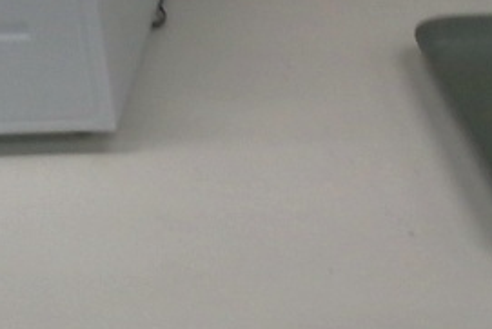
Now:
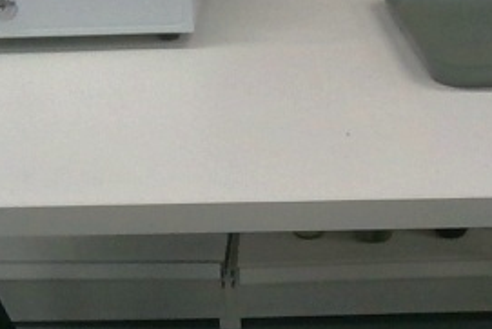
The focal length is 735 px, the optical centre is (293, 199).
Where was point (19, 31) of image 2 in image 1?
out of view
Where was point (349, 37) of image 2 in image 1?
[371, 128]
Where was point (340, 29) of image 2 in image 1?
[355, 109]
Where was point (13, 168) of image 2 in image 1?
out of view
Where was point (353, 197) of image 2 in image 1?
out of view
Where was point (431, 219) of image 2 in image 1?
out of view
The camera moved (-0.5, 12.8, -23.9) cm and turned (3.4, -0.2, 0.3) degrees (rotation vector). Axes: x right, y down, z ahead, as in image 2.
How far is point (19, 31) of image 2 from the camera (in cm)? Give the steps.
In image 1: out of view, so can't triangulate
Depth by eye ≈ 60.4 cm
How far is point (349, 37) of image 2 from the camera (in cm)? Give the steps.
In image 1: (371, 128)
Lens distortion: small
Corrected for the turn = (371, 128) rotated by (-3.4, 0.2, -0.3) degrees = (373, 171)
Shift in y = 171 − 37 = 134 px
Pixels from centre = 171 − 199 = -28 px
Depth = (focal length × move down − pixels from centre × move ahead) ÷ shift = (735 × 12.8 − (-28) × (-23.9)) ÷ 134 = (9408 − 669.2) ÷ 134 = 8738.8 ÷ 134 = 65.2 cm
